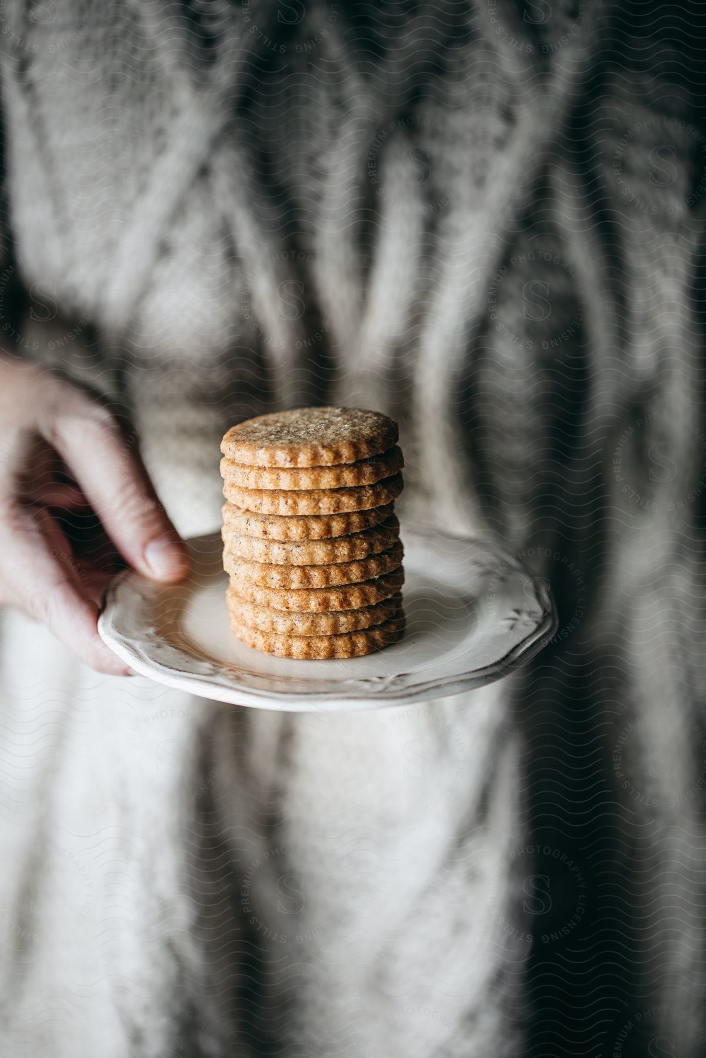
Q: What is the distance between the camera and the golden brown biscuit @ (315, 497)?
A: 14.3 inches.
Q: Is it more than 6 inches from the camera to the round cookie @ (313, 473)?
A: Yep.
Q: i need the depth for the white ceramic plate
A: 14.4 inches.
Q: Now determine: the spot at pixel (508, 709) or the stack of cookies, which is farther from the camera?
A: The spot at pixel (508, 709).
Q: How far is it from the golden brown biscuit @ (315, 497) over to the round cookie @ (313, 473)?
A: 0.3 inches.
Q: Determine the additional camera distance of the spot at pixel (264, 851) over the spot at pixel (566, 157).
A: 3.2 inches.
